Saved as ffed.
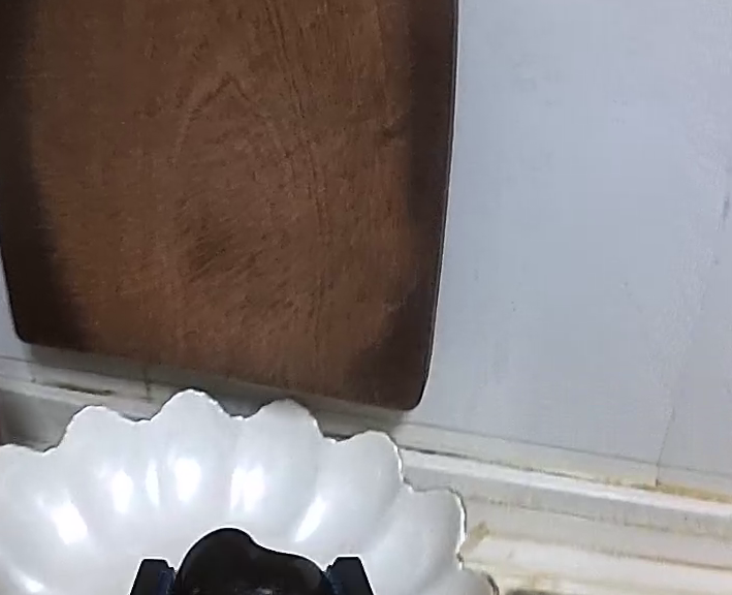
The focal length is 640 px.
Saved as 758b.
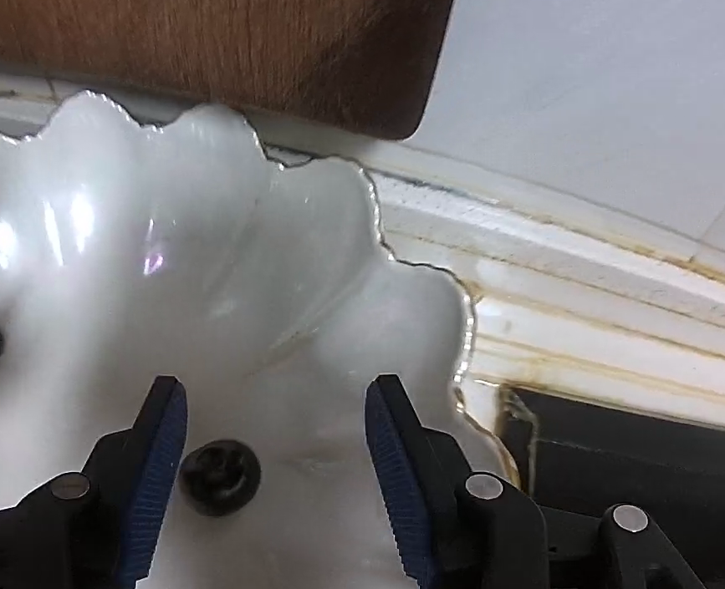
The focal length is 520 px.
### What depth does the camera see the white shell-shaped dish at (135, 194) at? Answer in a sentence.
I'd estimate 20.6 centimeters.

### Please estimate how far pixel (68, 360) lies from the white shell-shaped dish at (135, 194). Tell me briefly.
~7.9 centimeters

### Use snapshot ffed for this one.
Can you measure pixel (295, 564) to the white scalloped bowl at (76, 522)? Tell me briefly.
Roughly 27.5 centimeters.

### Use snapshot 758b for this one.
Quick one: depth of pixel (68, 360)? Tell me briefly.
Roughly 19.4 centimeters from the viewpoint.

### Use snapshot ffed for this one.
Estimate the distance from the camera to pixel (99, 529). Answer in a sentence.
It's 32.6 centimeters away.

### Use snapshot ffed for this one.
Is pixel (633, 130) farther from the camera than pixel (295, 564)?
Yep.

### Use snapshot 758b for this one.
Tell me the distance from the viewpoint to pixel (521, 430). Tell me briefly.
Depth: 21.4 centimeters.

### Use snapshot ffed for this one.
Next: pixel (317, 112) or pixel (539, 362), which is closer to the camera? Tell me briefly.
Going with pixel (317, 112).

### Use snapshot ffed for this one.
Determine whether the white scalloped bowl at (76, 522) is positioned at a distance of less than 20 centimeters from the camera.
Nope.

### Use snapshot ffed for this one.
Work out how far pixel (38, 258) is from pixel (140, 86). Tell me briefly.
Roughly 12.9 centimeters in a straight line.

